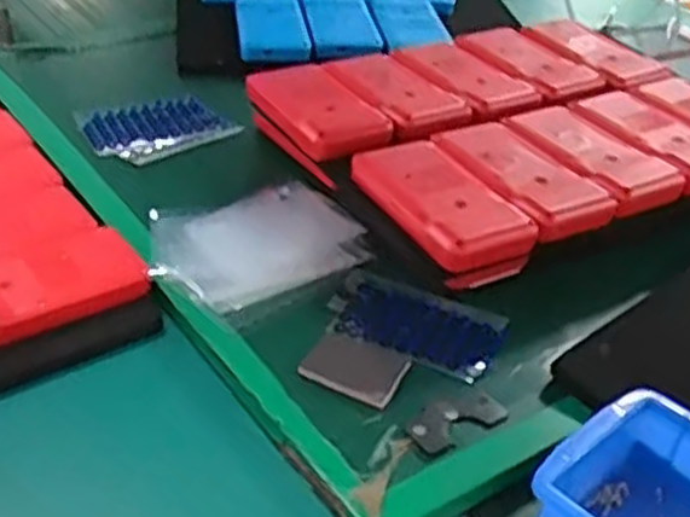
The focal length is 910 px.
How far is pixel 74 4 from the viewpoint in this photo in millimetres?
1016

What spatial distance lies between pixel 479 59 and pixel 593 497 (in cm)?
38.9

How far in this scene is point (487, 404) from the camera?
1.602 ft

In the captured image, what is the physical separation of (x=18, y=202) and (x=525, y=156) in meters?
0.33

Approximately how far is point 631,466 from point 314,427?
0.16 metres

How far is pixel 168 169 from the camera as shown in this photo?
670 millimetres

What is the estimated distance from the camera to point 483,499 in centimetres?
45.2

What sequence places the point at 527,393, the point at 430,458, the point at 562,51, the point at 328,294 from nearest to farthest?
the point at 430,458
the point at 527,393
the point at 328,294
the point at 562,51

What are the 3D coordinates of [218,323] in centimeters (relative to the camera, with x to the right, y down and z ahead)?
(-7.3, 3.7, 52.1)

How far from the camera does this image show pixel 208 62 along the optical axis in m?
0.83

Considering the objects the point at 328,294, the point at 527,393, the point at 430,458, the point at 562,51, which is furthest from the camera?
the point at 562,51

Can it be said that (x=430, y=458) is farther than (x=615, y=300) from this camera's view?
No

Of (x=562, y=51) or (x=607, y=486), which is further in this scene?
(x=562, y=51)

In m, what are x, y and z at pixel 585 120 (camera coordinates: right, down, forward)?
(0.172, -0.099, 0.664)

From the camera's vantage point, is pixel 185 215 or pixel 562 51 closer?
pixel 185 215

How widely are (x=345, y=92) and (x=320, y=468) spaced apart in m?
0.31

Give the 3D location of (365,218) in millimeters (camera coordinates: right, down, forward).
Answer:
(14, -27, 611)

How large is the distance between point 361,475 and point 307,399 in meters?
0.06

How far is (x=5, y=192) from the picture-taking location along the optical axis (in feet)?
1.96

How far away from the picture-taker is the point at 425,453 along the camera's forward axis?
1.497ft

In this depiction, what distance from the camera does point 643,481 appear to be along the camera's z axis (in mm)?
471

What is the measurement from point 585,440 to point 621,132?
29.5cm

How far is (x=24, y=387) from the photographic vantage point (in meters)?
0.49
